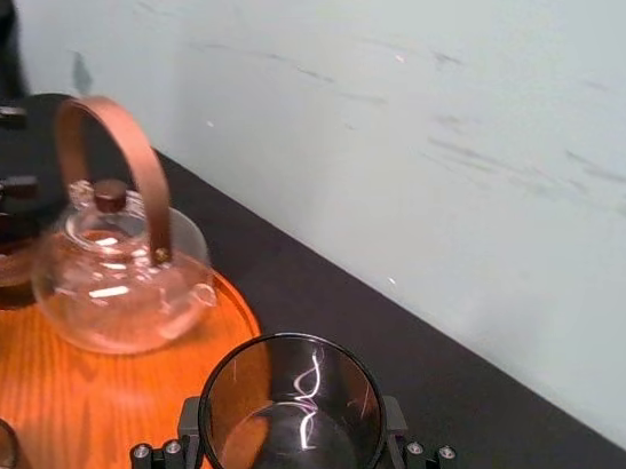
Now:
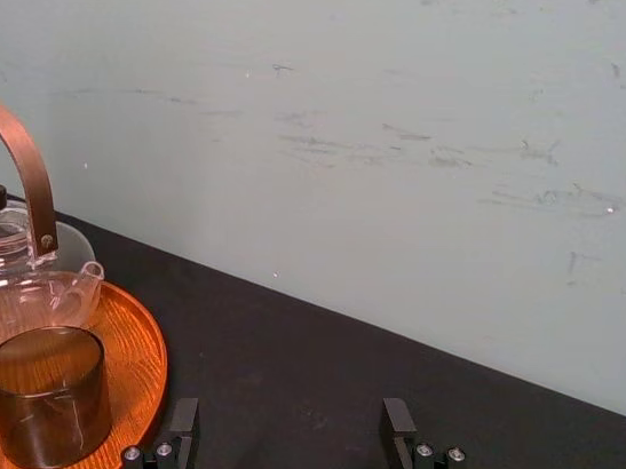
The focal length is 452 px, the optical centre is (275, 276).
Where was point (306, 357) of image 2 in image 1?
[412, 396]
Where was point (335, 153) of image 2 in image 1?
[494, 173]
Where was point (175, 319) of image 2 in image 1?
[281, 322]
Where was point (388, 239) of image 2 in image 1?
[538, 284]
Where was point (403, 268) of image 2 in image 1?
[549, 318]
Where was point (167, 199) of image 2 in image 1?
[288, 177]
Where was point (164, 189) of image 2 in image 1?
[286, 166]
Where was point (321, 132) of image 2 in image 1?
[480, 144]
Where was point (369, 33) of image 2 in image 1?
[580, 30]
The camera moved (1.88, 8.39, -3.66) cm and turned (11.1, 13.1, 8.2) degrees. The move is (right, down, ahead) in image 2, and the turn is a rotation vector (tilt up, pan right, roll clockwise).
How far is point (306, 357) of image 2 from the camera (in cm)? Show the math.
Same point in image 1: (412, 396)
Lens distortion: small
Without the rotation = (412, 396) rotated by (-11.1, -13.1, -8.2) degrees = (332, 473)
Parallax in y = 473 - 357 = 116 px
Pixels from centre = 473 - 276 = 197 px
Depth = (focal length * move down - pixels from centre * move ahead) / parallax = (452 * 8.39 - 197 * (-3.66)) / 116 = (3792.28 - (-721.02)) / 116 = 4513.3 / 116 = 38.9 cm
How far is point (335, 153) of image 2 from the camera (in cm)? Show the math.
Same point in image 1: (494, 173)
Lens distortion: small
Without the rotation = (494, 173) rotated by (-11.1, -13.1, -8.2) degrees = (364, 247)
Parallax in y = 247 - 153 = 94 px
Pixels from centre = 247 - 276 = -29 px
Depth = (focal length * move down - pixels from centre * move ahead) / parallax = (452 * 8.39 - (-29) * (-3.66)) / 94 = (3792.28 - 106.14) / 94 = 3686.14 / 94 = 39.2 cm
